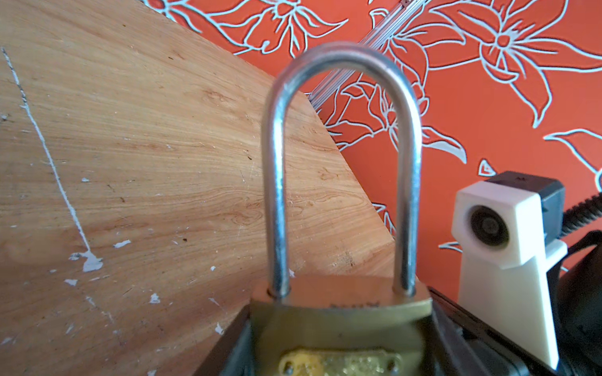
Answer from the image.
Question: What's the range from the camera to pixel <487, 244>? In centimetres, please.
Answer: 12.2 cm

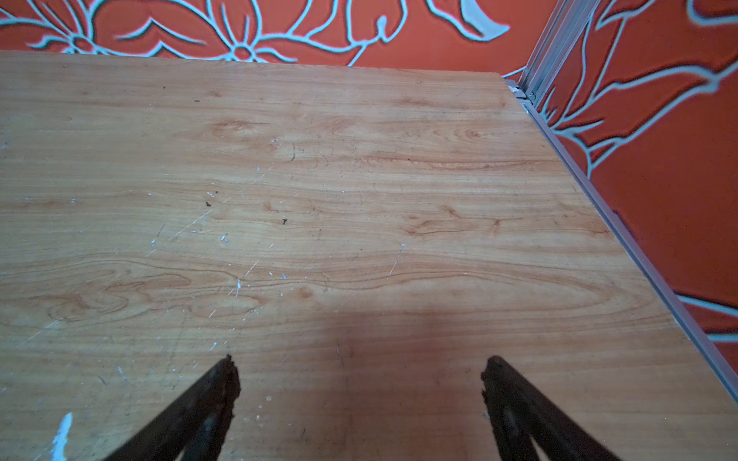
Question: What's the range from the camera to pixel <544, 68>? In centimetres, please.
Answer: 40.0 cm

